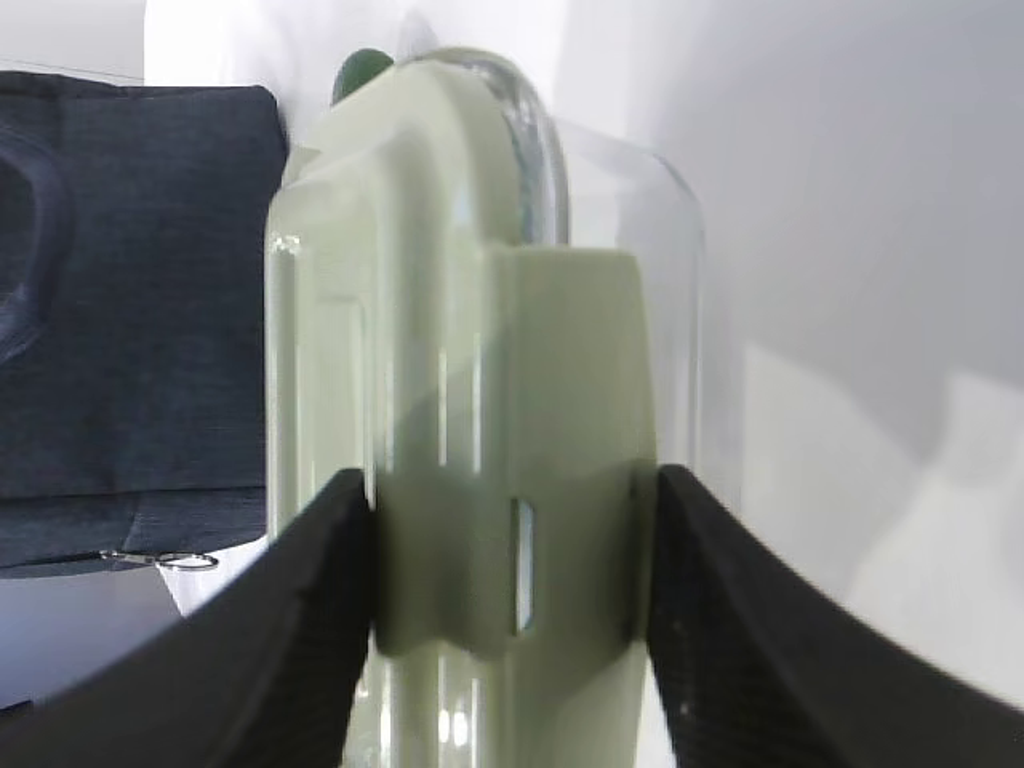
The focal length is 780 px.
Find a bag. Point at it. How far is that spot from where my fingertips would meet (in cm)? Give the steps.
Where the fingertips would meet: pixel (507, 519), depth ~ 12.1 cm
Bag: pixel (133, 440), depth ~ 34.0 cm
Ahead = object depth - fingertip depth = 34.0 - 12.1 = 21.9 cm
Right of the fingertips ~ -16.3 cm
Down from the fingertips ~ 1.2 cm
Total distance = sqrt(ahead**2 + right**2 + down**2) = sqrt(21.9**2 + (-16.3)**2 + 1.2**2) = 27.3 cm
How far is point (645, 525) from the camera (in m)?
0.108
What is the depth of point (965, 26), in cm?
12.8
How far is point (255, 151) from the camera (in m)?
0.414
